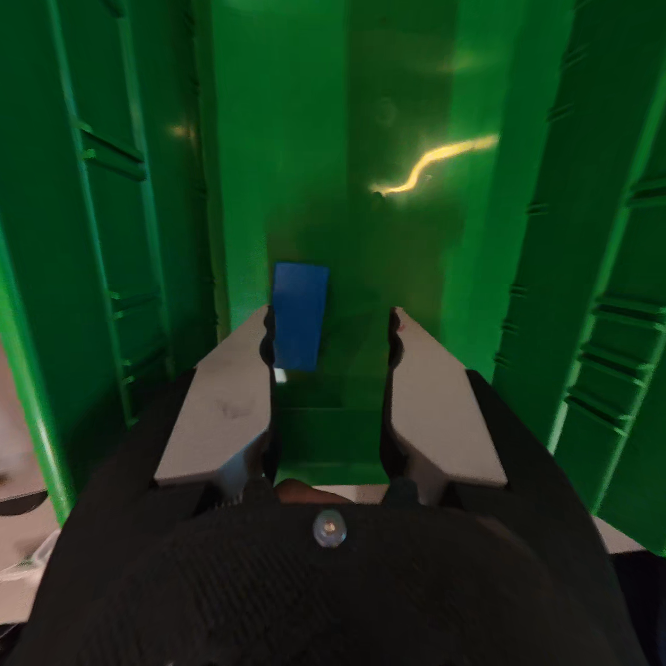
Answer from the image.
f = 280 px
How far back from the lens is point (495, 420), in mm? 75 mm.
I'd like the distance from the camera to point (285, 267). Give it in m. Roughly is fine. 0.15 m.
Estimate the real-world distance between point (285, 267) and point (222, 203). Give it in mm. 51 mm.
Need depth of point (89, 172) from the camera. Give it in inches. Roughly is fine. 3 in.
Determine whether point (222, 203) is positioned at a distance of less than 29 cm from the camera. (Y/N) Y.
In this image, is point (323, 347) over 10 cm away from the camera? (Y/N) Y.
